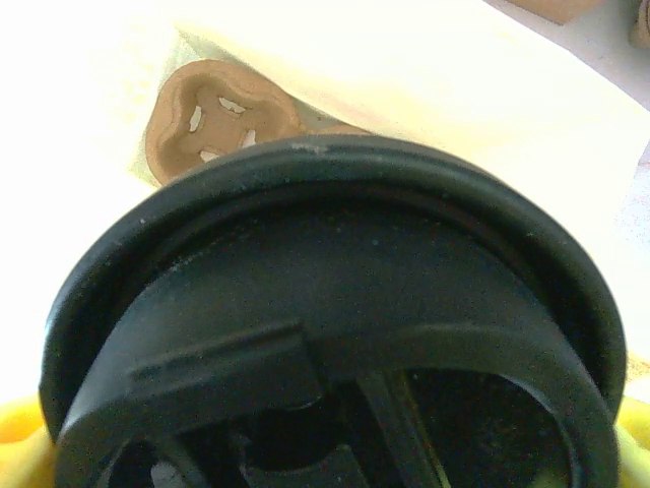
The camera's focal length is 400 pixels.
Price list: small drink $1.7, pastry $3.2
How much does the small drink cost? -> The small drink costs $1.7.
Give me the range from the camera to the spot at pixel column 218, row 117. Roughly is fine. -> Roughly 33 cm.
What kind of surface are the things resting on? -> A pale, brightly lit surface
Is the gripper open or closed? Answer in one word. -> Open
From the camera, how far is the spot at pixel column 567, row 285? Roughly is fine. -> Estimated at 7 cm.
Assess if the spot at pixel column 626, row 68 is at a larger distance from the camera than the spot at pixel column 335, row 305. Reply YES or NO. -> YES
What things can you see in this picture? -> I can see a large round black object up close, a brown moulded holder with slots behind it, pale yellowish material and bits of yellow at the lower edges.
